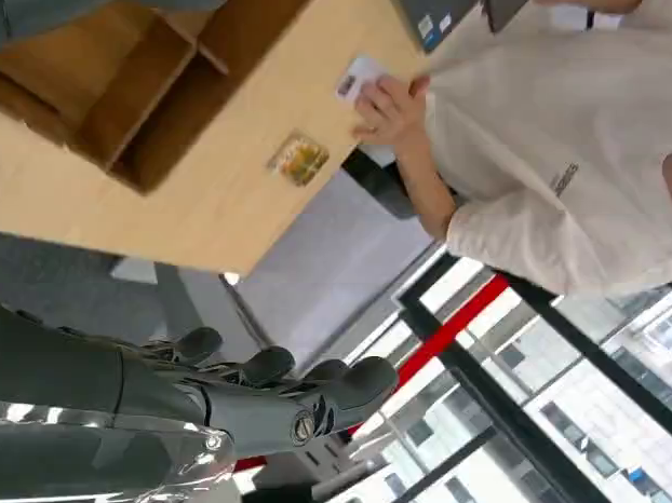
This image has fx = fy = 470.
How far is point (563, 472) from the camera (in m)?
2.73
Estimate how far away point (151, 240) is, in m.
0.55
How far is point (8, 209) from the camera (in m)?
0.42
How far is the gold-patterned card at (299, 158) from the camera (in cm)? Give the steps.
Real size ~ 6.0 cm
Edges: (286, 178), (312, 139)
Size in pixels = sqrt((312 - 286)**2 + (178 - 139)**2) = 47 px
Depth = focal length * real size / size in pixels = 470 * 6.0 / 47 = 60.0 cm
